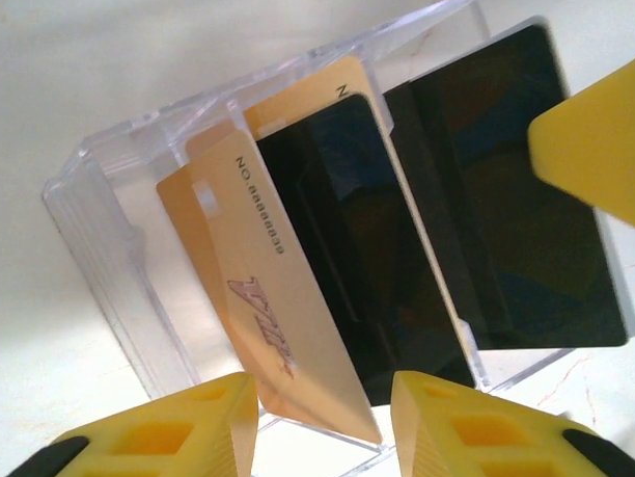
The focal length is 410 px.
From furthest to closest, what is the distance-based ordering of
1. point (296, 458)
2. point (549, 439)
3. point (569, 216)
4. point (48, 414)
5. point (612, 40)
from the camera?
1. point (612, 40)
2. point (296, 458)
3. point (48, 414)
4. point (569, 216)
5. point (549, 439)

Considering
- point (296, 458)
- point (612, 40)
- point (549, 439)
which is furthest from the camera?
point (612, 40)

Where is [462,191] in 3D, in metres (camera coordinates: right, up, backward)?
(0.043, 0.014, -0.120)

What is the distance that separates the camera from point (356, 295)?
10.8 centimetres

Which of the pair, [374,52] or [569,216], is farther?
[374,52]

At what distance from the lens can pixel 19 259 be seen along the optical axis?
12.1 cm

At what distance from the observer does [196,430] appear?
0.216 ft

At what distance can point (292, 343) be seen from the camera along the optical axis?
110 millimetres

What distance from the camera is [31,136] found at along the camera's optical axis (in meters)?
0.12

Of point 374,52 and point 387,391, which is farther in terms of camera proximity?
point 374,52

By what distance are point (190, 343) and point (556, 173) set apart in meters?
0.12

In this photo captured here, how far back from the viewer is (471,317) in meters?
0.13

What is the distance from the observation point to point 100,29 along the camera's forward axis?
129 millimetres

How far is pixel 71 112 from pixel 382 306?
0.11 m

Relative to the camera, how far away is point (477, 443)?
7.1 cm

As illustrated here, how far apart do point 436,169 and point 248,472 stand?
0.312 ft

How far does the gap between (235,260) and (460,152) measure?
7.2 centimetres

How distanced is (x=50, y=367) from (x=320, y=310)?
0.297ft

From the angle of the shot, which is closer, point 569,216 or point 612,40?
point 569,216

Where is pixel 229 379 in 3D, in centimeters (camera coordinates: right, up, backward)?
(-1.8, -2.9, -8.5)

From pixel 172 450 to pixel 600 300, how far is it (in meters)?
0.10

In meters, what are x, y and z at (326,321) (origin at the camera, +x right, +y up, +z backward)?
(0.002, -0.020, -0.098)

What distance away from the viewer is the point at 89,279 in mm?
129
